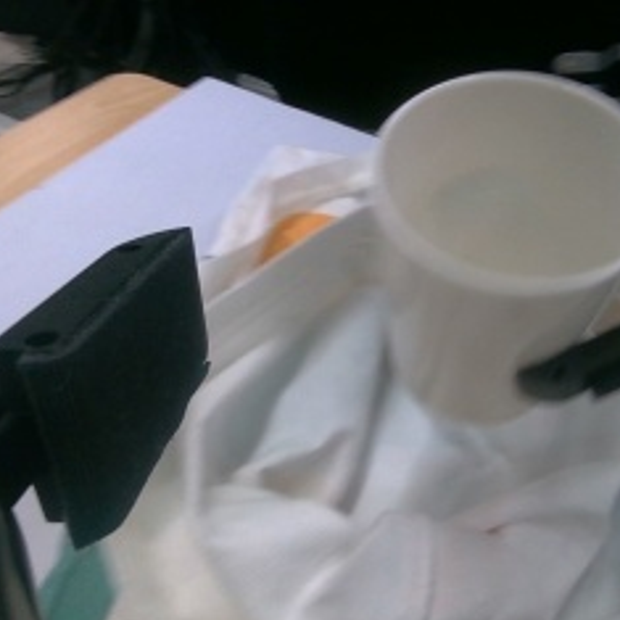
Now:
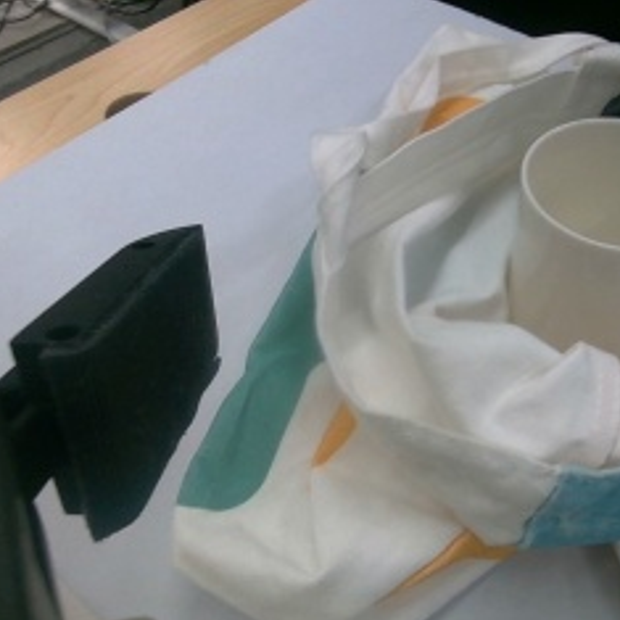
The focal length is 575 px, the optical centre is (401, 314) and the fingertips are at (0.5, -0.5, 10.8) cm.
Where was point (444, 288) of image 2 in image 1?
[270, 445]
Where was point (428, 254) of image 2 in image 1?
[250, 408]
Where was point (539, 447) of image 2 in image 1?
out of view
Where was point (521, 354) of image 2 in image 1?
[323, 537]
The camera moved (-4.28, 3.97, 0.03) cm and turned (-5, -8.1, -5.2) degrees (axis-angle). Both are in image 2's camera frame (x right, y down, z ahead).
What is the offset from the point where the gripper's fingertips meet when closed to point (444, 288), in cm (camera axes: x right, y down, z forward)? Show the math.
In image 1: (270, 445)
Lens distortion: small
With the camera's turn undone = (270, 445) rotated by (5, 8.1, 5.2) degrees = (346, 382)
Parallax in x = 346 - 444 = -98 px
Pixels from centre = 346 - 401 = -55 px
Depth = (focal length * move right - pixels from centre * move ahead) / parallax = (575 * (-4.28) - (-55) * 0.03) / (-98) = (-2461 - (-1.65)) / (-98) = -2459.35 / (-98) = 25.1 cm
Right of the camera = (x - centre x) * depth / focal length = (444 - 401) * 25.1 / 575 = 1.9 cm
Down from the camera = (y - centre y) * depth / focal length = (288 - 314) * 25.1 / 575 = -1.1 cm
Offset = (right, down, depth) - fingertips = (1.9, -1.1, 25.1) - (0.5, -0.5, 10.8) = (1.4, -0.6, 14.3) cm
Between the fingers? no
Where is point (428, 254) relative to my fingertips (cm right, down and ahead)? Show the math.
In image 1: (250, 408)
Lens distortion: small
With the camera's turn undone = (250, 408) rotated by (5, 8.1, 5.2) degrees = (330, 345)
Parallax in x = 330 - 428 = -98 px
Pixels from centre = 330 - 401 = -71 px
Depth = (focal length * move right - pixels from centre * move ahead) / parallax = (575 * (-4.28) - (-71) * 0.03) / (-98) = (-2461 - (-2.13)) / (-98) = -2458.87 / (-98) = 25.1 cm
Right of the camera = (x - centre x) * depth / focal length = (428 - 401) * 25.1 / 575 = 1.2 cm
Down from the camera = (y - centre y) * depth / focal length = (254 - 314) * 25.1 / 575 = -2.6 cm
Offset = (right, down, depth) - fingertips = (1.2, -2.6, 25.1) - (0.5, -0.5, 10.8) = (0.7, -2.1, 14.3) cm
Between the fingers? no
